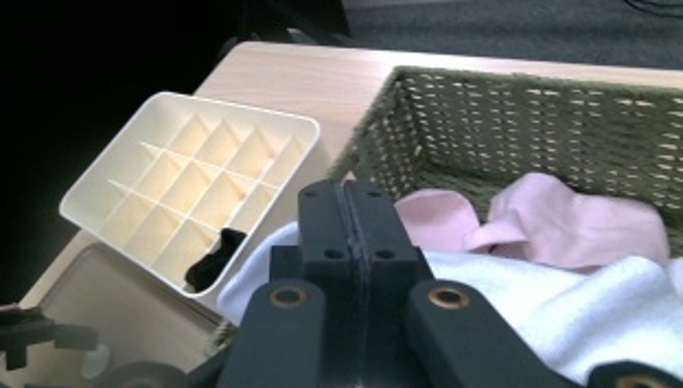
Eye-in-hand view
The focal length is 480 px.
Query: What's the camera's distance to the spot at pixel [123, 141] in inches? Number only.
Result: 22.8
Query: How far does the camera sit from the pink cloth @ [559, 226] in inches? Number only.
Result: 13.8
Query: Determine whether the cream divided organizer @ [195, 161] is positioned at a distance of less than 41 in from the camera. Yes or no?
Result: yes
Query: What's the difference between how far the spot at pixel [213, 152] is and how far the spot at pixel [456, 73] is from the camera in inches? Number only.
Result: 7.5
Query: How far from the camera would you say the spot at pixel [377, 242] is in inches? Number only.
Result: 3.5
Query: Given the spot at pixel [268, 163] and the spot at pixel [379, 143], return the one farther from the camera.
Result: spot at pixel [268, 163]
